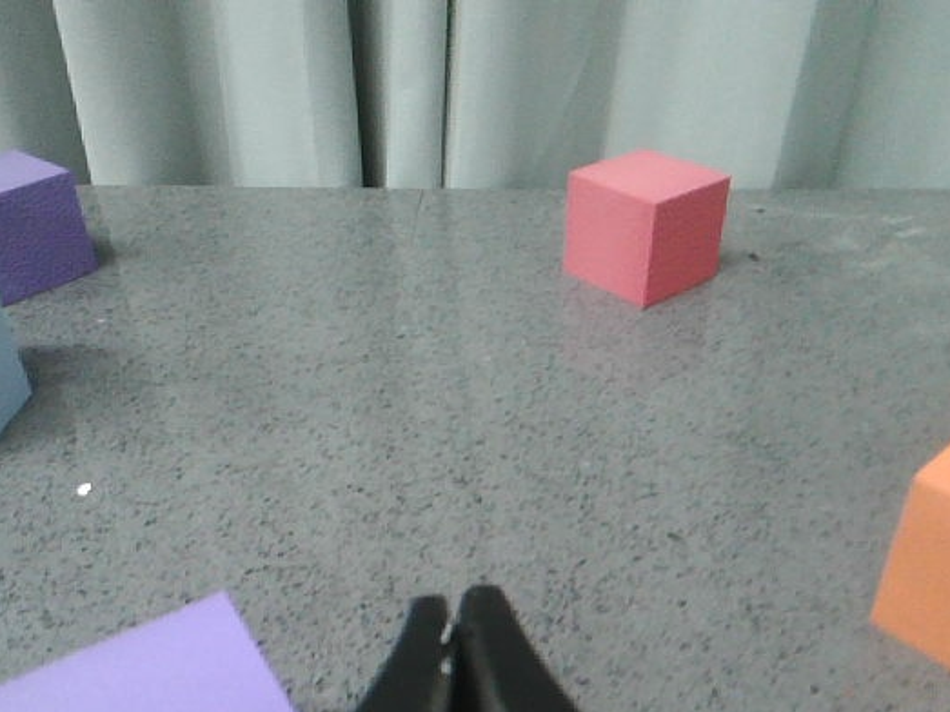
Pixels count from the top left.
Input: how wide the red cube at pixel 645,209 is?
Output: 8 centimetres.
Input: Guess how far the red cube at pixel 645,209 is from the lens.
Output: 45 centimetres.
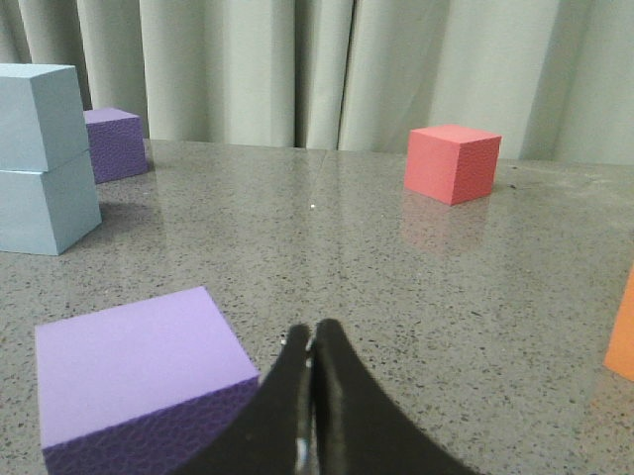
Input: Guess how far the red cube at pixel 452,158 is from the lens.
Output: 45 centimetres.
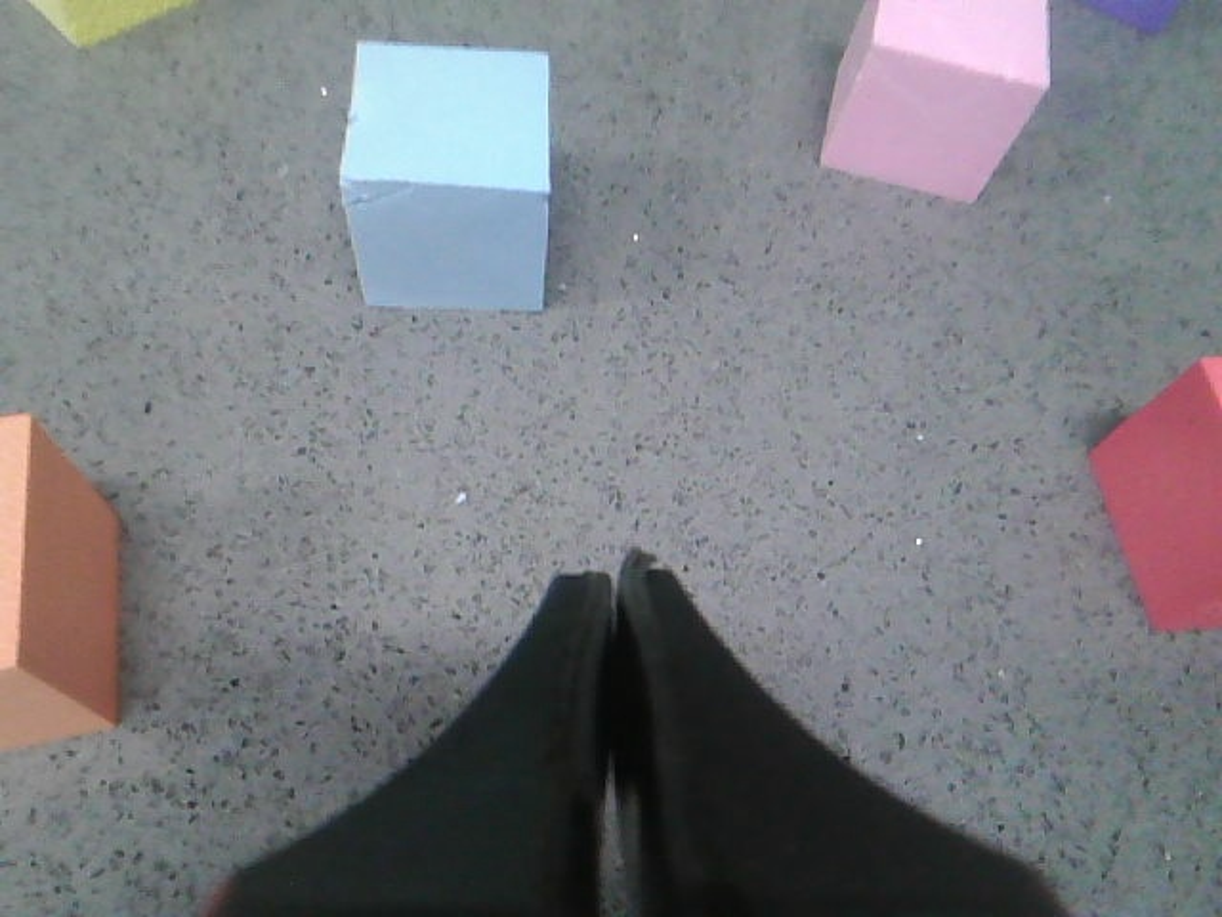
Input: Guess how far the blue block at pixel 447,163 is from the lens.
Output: 27 centimetres.
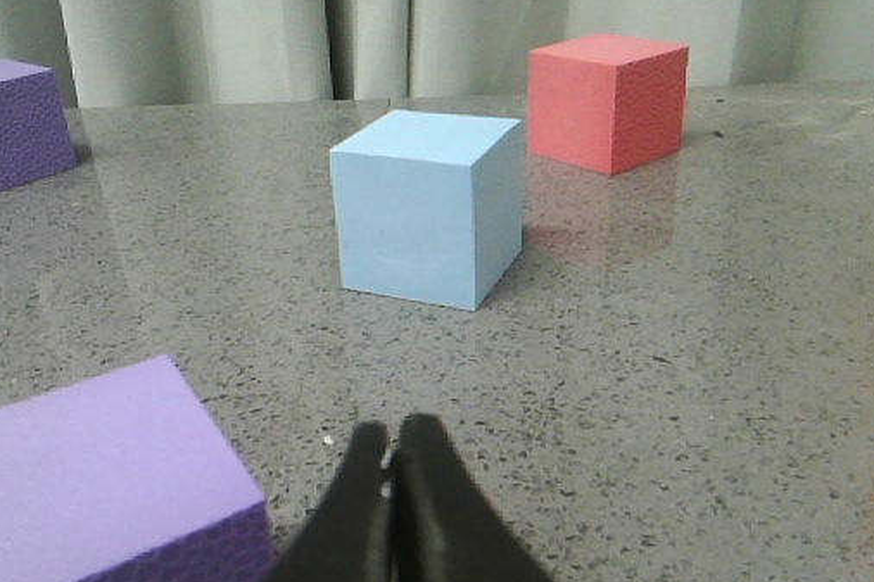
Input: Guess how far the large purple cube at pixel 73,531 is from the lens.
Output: 15 centimetres.
